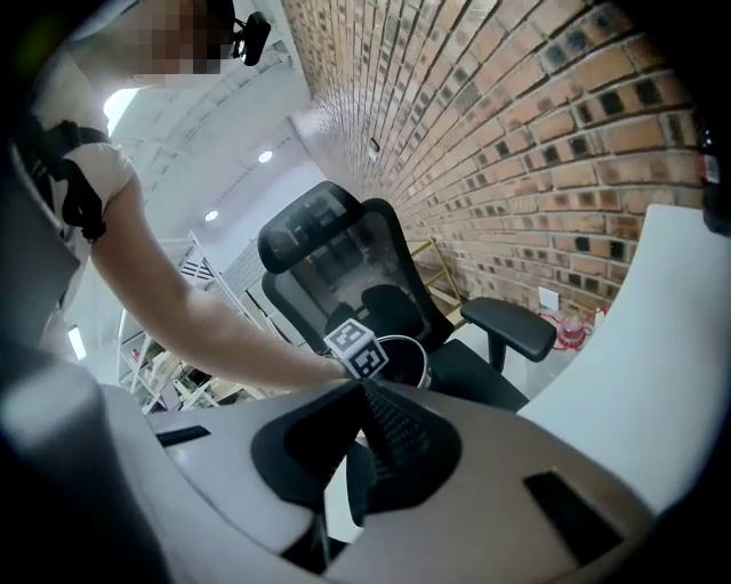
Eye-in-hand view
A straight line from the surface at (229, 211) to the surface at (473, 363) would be 5256 mm long.
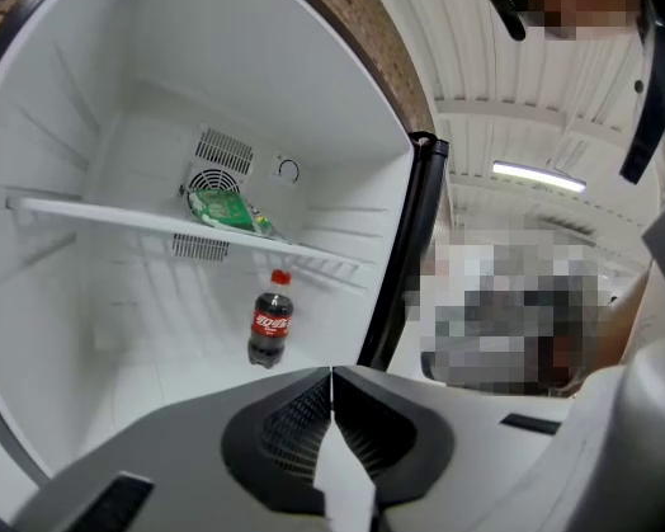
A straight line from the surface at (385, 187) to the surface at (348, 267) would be 132 mm long.
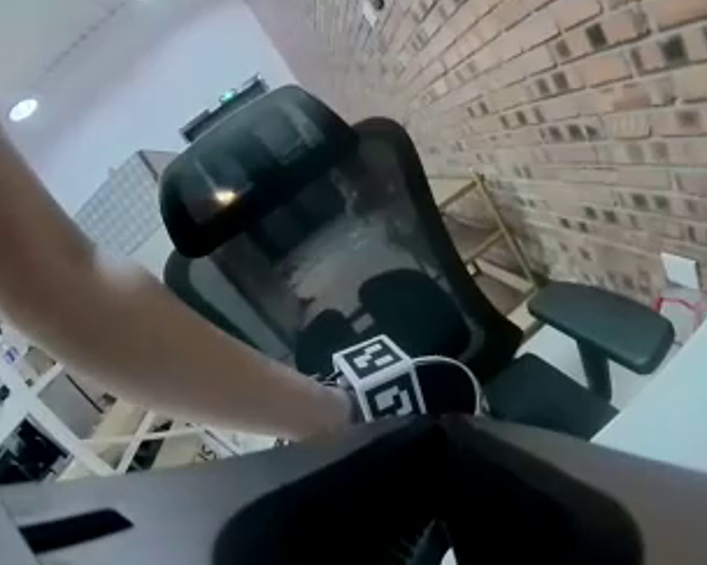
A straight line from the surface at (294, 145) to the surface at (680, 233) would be 747 mm long.
